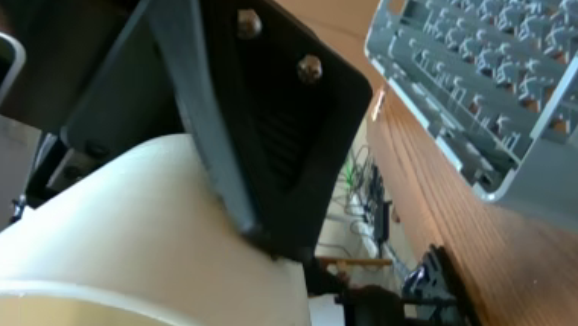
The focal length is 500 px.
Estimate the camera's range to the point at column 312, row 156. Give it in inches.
It's roughly 4.2in from the lens.
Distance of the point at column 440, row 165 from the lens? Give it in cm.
About 69.0cm from the camera.
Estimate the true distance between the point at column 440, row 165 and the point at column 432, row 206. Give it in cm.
Approximately 6.0cm.
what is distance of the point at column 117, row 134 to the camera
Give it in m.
The camera is 0.157m from the point at column 117, row 134.
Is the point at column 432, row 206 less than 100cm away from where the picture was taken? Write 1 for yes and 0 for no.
1
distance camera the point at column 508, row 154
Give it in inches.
Maybe 19.5in.
